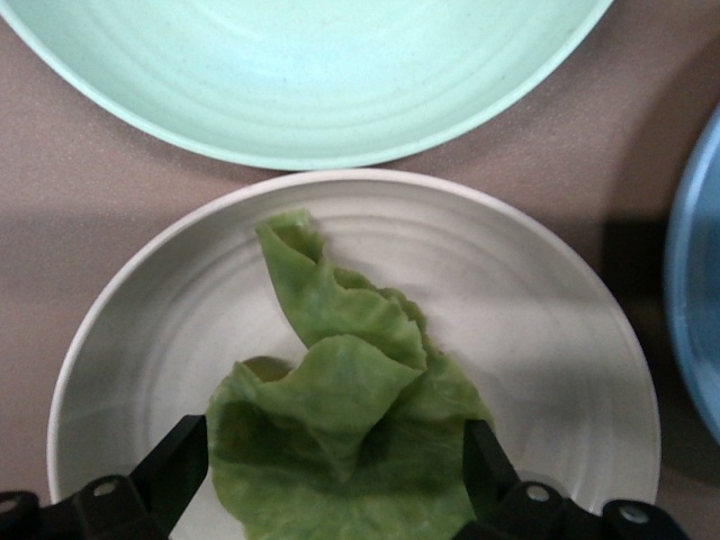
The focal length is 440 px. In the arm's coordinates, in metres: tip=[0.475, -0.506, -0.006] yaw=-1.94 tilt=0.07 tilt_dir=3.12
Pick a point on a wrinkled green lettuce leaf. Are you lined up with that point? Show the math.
Wrinkled green lettuce leaf: at (343, 429)
Where the gripper would land: (336, 439)
Gap right in the picture ≈ 0.005 m
Gap up in the picture ≈ 0.016 m
Picture right, in the arm's axes = (cos(yaw), sin(yaw)) = (cos(-1.94), sin(-1.94)) = (-0.361, -0.933)
Picture up, in the arm's axes = (-sin(yaw), cos(yaw)) = (0.933, -0.361)
Move = gap right · picture right + gap up · picture up = 0.005 · (-0.361, -0.933) + 0.016 · (0.933, -0.361) = (0.013, -0.010) m
New position = tip + move = (0.475, -0.506) + (0.013, -0.010) = (0.488, -0.516) m
Length of the move = √(0.013² + (-0.010)²) = 0.016 m
Lined up (within 0.02 m)? 0.016 < 0.02, so yes
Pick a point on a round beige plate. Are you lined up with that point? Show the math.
Round beige plate: at (540, 303)
Where the gripper would land: (336, 439)
Gap right in the picture ≈ 0.072 m
Gap up in the picture ≈ 0.052 m
Picture right, in the arm's axes = (cos(yaw), sin(yaw)) = (cos(-1.94), sin(-1.94)) = (-0.361, -0.933)
Picture up, in the arm's axes = (-sin(yaw), cos(yaw)) = (0.933, -0.361)
Move = gap right · picture right + gap up · picture up = 0.072 · (-0.361, -0.933) + 0.052 · (0.933, -0.361) = (0.023, -0.086) m
New position = tip + move = (0.475, -0.506) + (0.023, -0.086) = (0.498, -0.592) m
Length of the move = √(0.023² + (-0.086)²) = 0.089 m
Lined up (within 0.02 m)? 0.089 ≥ 0.02, so no
